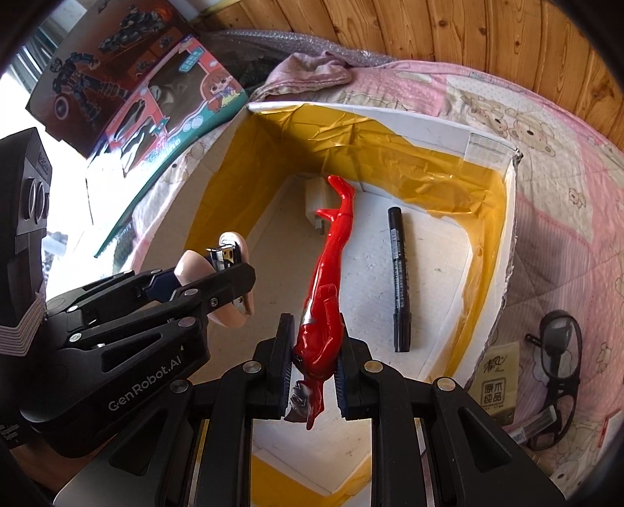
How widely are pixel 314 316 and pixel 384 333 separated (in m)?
0.125

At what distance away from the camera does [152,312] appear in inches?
3.28

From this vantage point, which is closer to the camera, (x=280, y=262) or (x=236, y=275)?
(x=236, y=275)

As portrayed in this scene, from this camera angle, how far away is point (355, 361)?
0.080 m

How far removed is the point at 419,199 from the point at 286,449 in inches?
11.04

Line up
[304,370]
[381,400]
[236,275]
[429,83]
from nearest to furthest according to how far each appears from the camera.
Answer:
1. [381,400]
2. [304,370]
3. [236,275]
4. [429,83]

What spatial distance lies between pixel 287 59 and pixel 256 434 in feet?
1.893

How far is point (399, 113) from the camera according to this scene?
0.126 meters

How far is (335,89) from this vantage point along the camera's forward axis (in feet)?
1.087

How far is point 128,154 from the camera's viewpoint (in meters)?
0.373

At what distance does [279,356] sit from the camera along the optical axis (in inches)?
3.17

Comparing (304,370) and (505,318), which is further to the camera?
(505,318)

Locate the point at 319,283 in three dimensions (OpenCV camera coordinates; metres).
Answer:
(0.005, 0.012, 0.112)

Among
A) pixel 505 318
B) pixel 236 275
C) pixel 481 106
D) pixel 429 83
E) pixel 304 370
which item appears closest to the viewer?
pixel 304 370

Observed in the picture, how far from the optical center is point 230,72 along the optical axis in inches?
15.19

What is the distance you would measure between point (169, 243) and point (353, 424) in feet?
0.759

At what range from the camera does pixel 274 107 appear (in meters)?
0.174

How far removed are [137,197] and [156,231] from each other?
28.5 cm

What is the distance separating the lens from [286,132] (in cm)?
20.4

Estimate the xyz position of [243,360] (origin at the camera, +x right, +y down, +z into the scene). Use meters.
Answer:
(-0.071, 0.111, 0.238)

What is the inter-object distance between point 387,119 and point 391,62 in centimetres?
32.6

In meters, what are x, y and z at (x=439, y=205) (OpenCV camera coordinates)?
(0.119, -0.049, 0.193)

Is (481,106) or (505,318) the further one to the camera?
(481,106)
